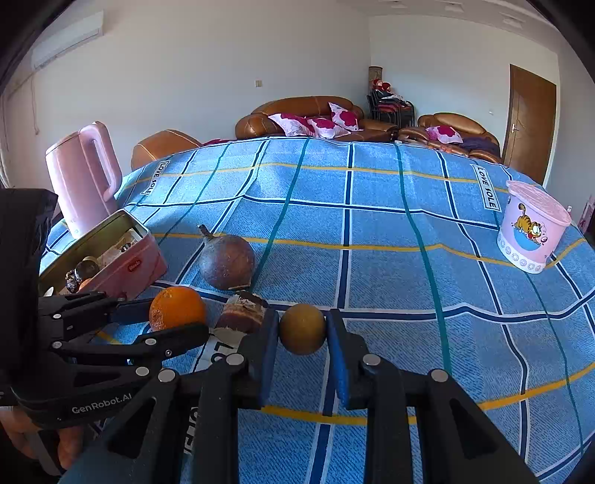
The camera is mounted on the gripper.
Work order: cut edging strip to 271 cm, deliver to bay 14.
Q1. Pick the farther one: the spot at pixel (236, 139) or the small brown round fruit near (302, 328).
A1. spot at pixel (236, 139)

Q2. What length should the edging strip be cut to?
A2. 271 cm

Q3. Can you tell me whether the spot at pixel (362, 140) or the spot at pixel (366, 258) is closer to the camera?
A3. spot at pixel (366, 258)

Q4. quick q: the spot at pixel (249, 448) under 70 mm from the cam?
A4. no

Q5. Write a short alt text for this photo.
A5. A black gripper works over a blue checked cloth in a living room with brown leather seats.

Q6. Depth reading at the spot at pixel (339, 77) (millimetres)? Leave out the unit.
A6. 2747

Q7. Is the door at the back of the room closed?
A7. Yes, it's closed

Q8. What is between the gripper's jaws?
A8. A small, round, yellowish-brown item

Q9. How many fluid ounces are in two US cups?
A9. 16 fluid ounces

